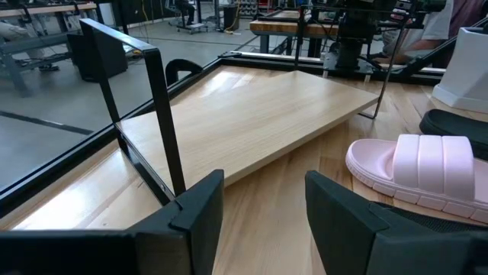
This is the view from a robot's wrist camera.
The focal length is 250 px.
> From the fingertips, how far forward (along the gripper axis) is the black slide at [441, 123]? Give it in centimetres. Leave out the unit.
28.6
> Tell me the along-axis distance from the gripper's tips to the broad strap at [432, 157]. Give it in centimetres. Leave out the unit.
14.9
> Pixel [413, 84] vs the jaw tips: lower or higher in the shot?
Higher
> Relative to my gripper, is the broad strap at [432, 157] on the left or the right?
right
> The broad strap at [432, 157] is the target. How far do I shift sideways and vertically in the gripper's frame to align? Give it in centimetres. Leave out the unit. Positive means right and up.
(+19.4, -5.4)
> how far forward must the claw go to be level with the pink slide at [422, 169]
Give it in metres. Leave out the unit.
0.145
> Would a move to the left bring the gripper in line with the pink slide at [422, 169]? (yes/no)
No
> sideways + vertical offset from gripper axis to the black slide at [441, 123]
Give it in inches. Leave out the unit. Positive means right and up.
(+12.0, -2.2)
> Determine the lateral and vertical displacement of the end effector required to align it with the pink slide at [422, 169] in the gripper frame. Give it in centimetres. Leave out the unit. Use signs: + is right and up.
(+18.3, -6.6)
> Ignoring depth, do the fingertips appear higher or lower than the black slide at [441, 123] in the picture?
Lower
